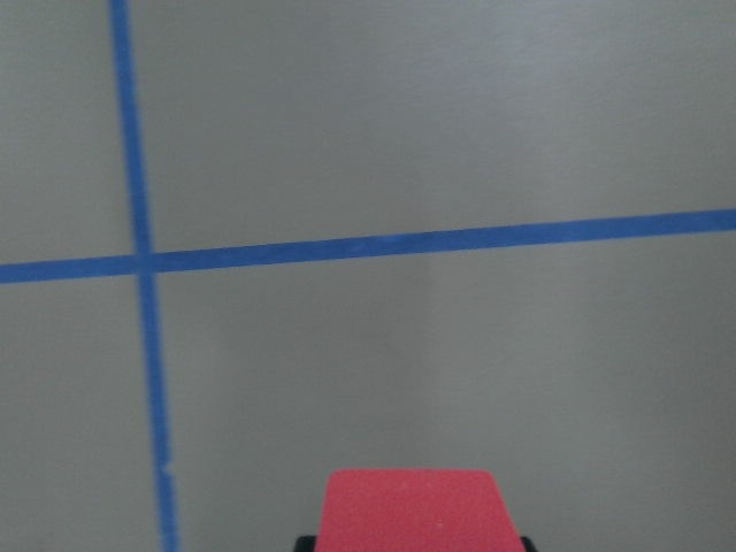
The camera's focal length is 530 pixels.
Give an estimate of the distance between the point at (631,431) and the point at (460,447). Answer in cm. It's about 7.9 cm.
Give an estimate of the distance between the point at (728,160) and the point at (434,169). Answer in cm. It's about 13.4 cm.
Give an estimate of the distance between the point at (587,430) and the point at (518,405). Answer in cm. It's about 3.4 cm.
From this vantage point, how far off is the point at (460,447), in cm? 25.4 cm or so.
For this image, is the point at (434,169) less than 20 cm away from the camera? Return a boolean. False
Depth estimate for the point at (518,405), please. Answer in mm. It's about 251 mm away.
